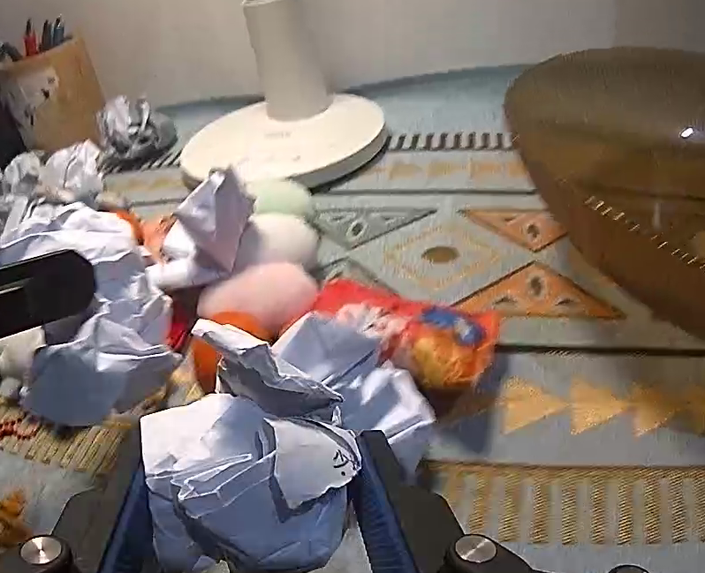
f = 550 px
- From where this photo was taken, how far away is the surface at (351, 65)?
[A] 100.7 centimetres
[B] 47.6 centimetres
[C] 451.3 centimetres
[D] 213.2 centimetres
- [B]
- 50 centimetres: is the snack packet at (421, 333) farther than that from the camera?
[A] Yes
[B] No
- [B]
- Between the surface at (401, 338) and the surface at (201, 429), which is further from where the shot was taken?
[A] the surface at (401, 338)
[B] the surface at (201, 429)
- [A]
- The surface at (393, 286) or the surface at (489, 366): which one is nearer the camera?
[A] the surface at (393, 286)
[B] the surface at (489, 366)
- [B]
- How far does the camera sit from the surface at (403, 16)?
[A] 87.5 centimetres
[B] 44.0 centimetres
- [B]
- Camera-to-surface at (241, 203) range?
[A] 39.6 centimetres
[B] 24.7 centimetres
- [B]
